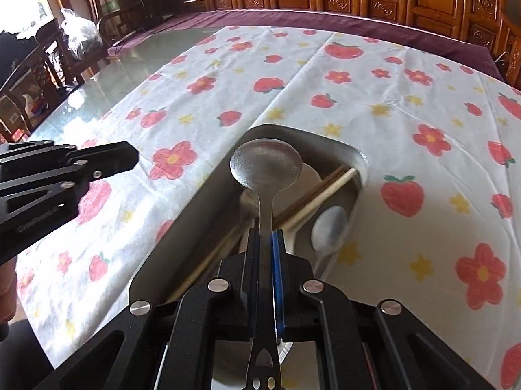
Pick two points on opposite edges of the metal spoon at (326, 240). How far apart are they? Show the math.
True span ≈ 2.7 cm
Endpoints: (310, 234), (339, 245)
Apparent span = √((339 − 310)² + (245 − 234)²) = 31 px
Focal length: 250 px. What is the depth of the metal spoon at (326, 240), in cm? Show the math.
Depth = focal length × true span / apparent span = 250 × 2.7 / 31 = 21.8 cm
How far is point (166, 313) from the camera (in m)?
0.072
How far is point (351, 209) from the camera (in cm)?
22.7
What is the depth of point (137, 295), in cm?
15.7
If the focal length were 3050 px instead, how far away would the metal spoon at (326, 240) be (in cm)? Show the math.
Depth = focal length × true span / apparent span = 3050 × 2.7 / 31 = 265.6 cm
